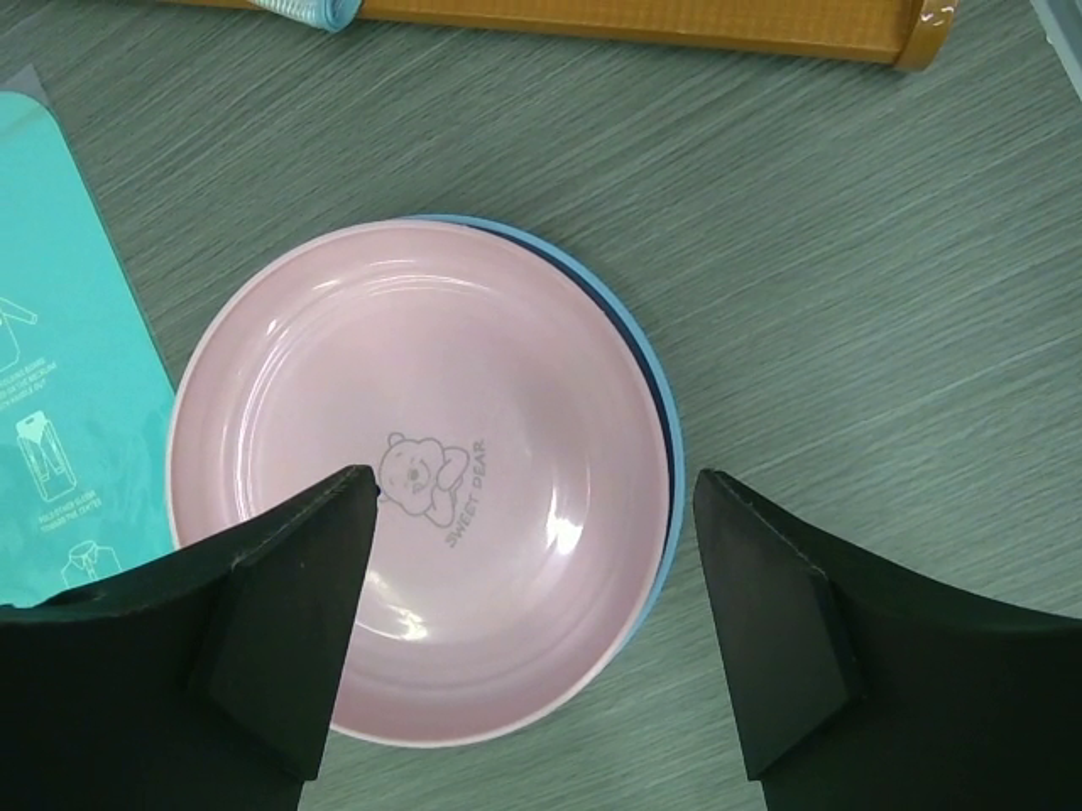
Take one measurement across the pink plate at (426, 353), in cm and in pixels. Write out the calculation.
Real span ≈ 19.4 cm
Opposite edges: (258, 273), (599, 672)
Span in the image = √((599 - 258)² + (672 - 273)²) = 525 px
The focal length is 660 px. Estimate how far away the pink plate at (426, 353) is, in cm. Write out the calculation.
Depth = focal length · real span / span in the image = 660 · 19.4 / 525 = 24.4 cm
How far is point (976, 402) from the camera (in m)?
0.250
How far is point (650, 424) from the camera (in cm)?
23.0
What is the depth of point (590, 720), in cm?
28.8
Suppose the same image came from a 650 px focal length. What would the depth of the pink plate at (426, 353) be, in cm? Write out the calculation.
Depth = focal length · real span / span in the image = 650 · 19.4 / 525 = 24.0 cm
